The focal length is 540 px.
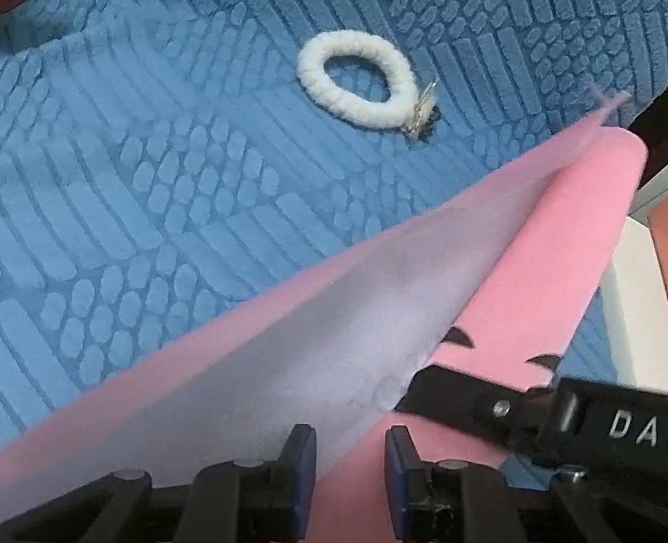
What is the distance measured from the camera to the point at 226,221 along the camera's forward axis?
233mm

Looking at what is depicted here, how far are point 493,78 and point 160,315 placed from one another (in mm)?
263

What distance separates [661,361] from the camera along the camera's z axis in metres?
0.35

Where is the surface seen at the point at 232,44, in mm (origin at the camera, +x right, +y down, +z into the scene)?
(-57, -128, 286)

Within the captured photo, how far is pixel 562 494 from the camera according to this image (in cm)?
8.5

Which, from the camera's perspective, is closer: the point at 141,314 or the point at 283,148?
the point at 141,314

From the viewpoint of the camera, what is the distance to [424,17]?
0.31m

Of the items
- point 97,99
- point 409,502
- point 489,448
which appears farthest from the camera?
point 97,99

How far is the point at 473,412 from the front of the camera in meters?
0.17

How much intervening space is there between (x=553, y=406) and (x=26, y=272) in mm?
187

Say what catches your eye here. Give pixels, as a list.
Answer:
- pink bag (556,262)

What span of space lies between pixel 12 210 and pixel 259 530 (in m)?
0.16

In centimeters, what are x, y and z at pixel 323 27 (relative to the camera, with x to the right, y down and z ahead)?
(-0.8, -15.0, 31.4)

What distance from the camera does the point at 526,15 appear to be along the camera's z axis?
0.30 m

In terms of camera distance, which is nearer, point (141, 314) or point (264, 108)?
point (141, 314)

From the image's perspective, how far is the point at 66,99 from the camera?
0.22m

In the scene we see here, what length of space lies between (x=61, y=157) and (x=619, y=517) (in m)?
0.23

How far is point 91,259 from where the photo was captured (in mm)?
197
